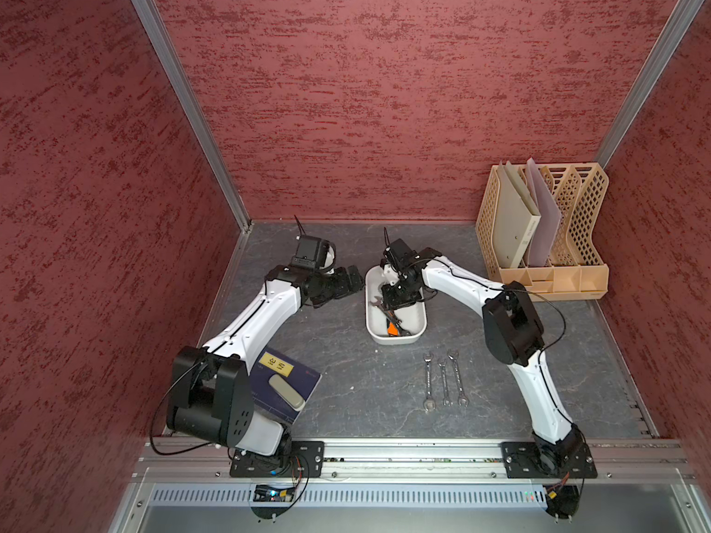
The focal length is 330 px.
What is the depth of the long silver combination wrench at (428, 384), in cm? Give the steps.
Real size ≈ 14.1 cm
Edges: (428, 355), (428, 412)
Size in pixels = 412 - 355 = 57 px
Depth = focal length · real size / size in pixels = 330 · 14.1 / 57 = 81.6 cm
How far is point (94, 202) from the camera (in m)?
0.632
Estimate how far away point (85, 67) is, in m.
0.612
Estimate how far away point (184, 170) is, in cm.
91.3
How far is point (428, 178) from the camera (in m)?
1.121
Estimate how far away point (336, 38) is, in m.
0.793
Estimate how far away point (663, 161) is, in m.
0.833
